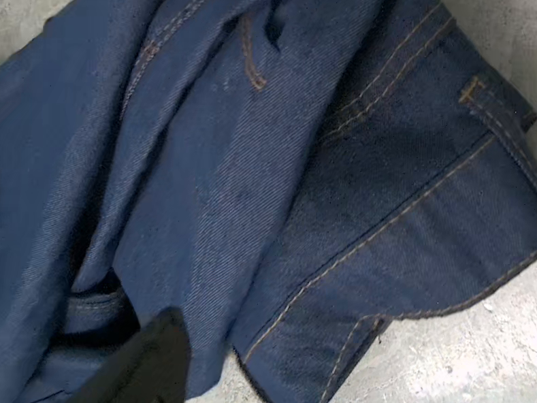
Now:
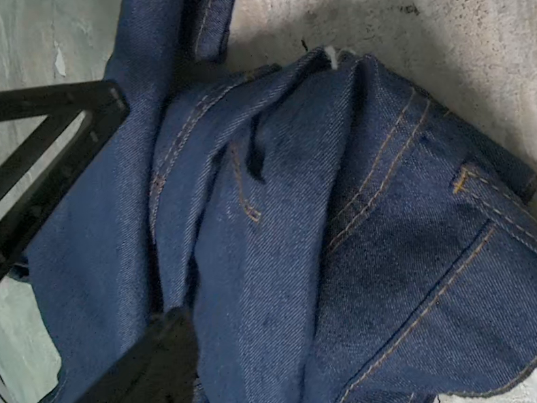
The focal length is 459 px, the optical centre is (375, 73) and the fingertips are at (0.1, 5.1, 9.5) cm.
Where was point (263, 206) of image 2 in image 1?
[271, 73]
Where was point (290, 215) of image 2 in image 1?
[299, 84]
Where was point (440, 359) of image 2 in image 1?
[410, 261]
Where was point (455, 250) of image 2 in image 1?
[450, 155]
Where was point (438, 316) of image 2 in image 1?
[419, 216]
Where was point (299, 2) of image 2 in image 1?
out of view
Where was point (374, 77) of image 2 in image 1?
out of view
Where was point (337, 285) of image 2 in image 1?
[320, 177]
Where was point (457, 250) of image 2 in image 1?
[451, 155]
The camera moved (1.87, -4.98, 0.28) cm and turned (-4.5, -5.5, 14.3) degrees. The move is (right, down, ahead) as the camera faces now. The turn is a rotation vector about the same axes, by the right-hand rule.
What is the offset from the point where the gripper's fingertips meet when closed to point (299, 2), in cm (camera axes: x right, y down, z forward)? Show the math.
In image 1: out of view, so can't triangulate
Depth by eye ≈ 21.3 cm
Right of the camera ≈ -3.5 cm
Down from the camera ≈ -3.1 cm
From the fingertips = (right, down, depth) - fingertips = (-3.5, -3.1, 21.3) - (0.1, 5.1, 9.5) = (-3.6, -8.2, 11.8) cm
Would closing now pinch that exact spot? no
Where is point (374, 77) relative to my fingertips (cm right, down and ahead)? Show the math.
In image 1: out of view, so can't triangulate
Depth by eye ≈ 16.6 cm
Right of the camera = (x - centre x) × depth / focal length = (374 - 375) × 16.6 / 459 = 0.0 cm
Down from the camera = (y - centre y) × depth / focal length = (77 - 73) × 16.6 / 459 = 0.1 cm
From the fingertips = (right, down, depth) - fingertips = (0.0, 0.1, 16.6) - (0.1, 5.1, 9.5) = (-0.1, -5.0, 7.1) cm
Would closing now pinch that exact spot? no
